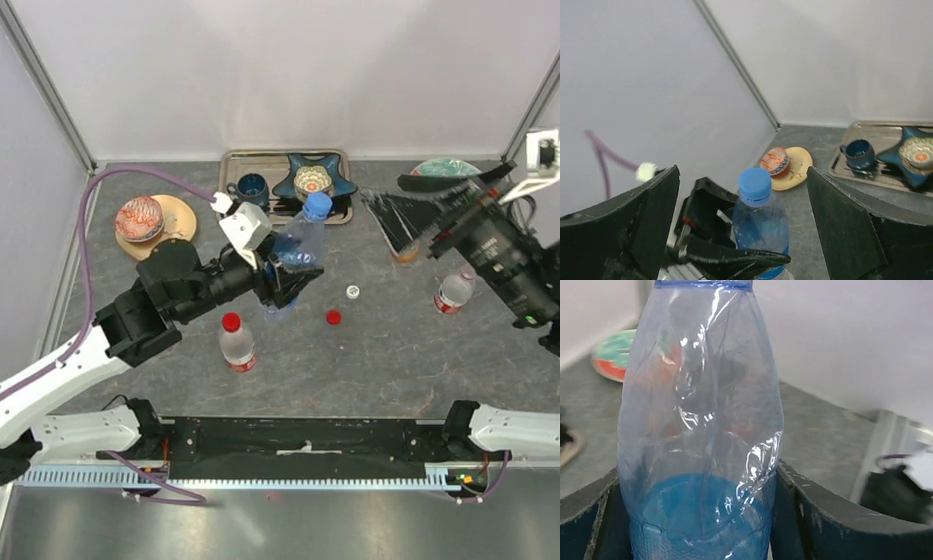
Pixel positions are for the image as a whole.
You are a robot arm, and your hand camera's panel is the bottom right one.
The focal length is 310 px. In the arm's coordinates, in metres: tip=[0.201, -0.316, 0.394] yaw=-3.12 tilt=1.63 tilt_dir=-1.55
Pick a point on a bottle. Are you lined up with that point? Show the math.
Bottle: at (700, 468)
Where the gripper would land if it went straight down: (704, 459)
Error right in the picture ~ -0.003 m
Error up in the picture ~ -0.037 m
Picture right, in the arm's axes = (cos(yaw), sin(yaw)) = (cos(-3.12), sin(-3.12)) = (-1.000, -0.022)
Picture up, in the arm's axes = (-sin(yaw), cos(yaw)) = (0.022, -1.000)
Move = error right * picture right + error up * picture up = -0.003 * (-1.000, -0.022) + (-0.037) * (0.022, -1.000) = (0.002, 0.037) m
Target = tip + move = (0.201, -0.316) + (0.002, 0.037) = (0.203, -0.279) m
Distance to move = sqrt(0.002**2 + 0.037**2) = 0.037 m
Lined up (within 0.02 m)? 0.037 >= 0.02, so no
